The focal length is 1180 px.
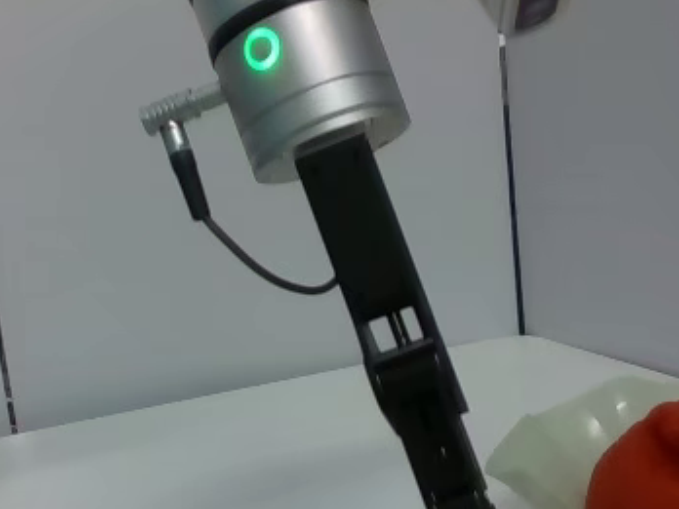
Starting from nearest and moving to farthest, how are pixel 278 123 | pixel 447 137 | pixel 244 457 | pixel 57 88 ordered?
pixel 278 123 → pixel 244 457 → pixel 57 88 → pixel 447 137

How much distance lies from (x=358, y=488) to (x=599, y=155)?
0.320 m

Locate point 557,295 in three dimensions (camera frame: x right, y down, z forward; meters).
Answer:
(0.165, 0.032, 0.908)

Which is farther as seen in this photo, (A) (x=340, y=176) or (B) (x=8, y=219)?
(B) (x=8, y=219)

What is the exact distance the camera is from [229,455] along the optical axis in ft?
2.378

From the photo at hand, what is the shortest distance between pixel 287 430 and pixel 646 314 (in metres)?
0.256

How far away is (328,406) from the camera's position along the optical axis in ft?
2.664

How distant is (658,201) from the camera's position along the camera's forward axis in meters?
0.780

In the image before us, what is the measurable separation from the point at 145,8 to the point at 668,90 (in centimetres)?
35.4

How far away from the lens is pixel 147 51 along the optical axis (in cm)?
83.7

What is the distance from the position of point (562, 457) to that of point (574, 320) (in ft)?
1.191

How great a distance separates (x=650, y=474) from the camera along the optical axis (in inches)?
18.82

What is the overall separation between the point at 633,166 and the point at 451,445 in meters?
0.498

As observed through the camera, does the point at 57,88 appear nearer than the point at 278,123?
No

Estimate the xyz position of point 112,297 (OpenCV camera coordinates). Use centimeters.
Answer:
(-16.6, 3.1, 85.4)

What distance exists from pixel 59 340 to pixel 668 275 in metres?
0.423

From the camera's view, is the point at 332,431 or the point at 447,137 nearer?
the point at 332,431

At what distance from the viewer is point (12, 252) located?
2.709 feet

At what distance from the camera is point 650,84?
769 millimetres

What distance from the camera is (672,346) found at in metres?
0.791

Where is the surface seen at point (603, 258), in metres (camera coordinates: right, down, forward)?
(0.186, 0.003, 0.846)

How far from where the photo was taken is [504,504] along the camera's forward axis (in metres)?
0.602

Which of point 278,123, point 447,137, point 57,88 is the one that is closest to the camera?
point 278,123
